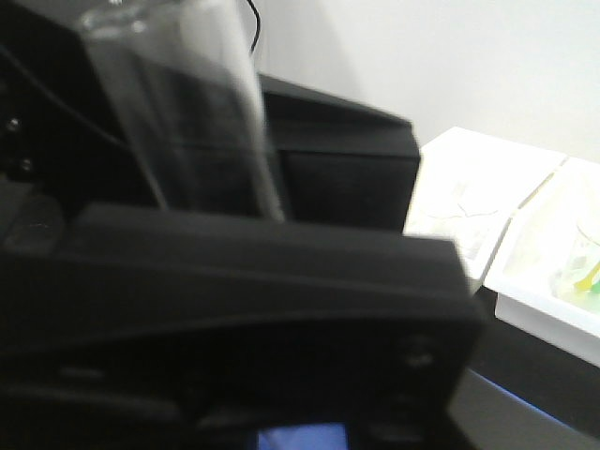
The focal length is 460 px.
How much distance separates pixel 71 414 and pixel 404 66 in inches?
30.65

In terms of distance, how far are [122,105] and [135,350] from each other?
0.046 metres

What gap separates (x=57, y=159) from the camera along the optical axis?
12.6cm

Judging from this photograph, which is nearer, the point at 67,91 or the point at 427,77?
the point at 67,91

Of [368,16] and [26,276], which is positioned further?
[368,16]

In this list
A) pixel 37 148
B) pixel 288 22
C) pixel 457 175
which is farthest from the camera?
pixel 288 22

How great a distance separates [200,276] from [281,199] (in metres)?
0.049

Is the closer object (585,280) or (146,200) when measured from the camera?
(146,200)

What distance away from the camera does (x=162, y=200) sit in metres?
0.097

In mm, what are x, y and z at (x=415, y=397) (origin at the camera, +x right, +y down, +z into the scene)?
(18, 29, 74)

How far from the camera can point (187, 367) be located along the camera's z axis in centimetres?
6.5

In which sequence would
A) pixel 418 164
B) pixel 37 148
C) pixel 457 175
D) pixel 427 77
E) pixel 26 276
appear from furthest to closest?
pixel 427 77 > pixel 457 175 > pixel 37 148 > pixel 418 164 > pixel 26 276

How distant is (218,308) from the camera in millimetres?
61

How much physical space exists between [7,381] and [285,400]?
0.040 meters

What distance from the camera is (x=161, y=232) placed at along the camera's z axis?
0.232ft

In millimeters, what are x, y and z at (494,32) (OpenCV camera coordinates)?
(272, -253, 654)

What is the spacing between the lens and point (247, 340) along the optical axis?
6.2 centimetres

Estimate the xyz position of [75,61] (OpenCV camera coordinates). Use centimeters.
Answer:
(-5.0, -3.3, 10.2)

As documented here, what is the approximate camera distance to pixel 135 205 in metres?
0.125

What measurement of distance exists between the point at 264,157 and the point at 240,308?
0.048 m

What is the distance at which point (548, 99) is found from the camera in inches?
25.21

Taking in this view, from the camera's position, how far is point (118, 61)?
0.256 ft

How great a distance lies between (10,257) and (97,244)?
0.012m
